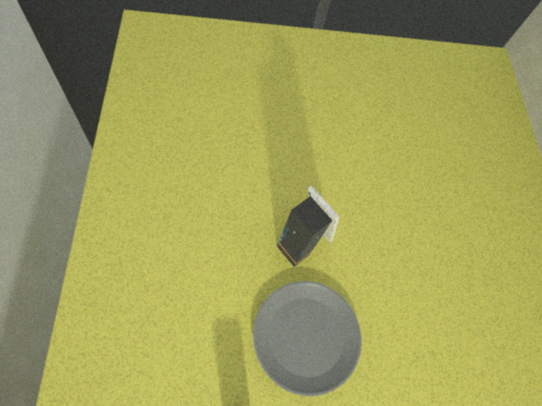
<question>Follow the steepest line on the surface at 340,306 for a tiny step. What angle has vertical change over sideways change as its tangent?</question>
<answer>26°</answer>
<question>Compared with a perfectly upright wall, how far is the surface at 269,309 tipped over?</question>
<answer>64°</answer>
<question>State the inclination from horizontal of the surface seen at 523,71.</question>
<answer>90°</answer>
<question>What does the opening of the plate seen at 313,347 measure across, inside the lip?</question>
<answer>16.3 centimeters</answer>
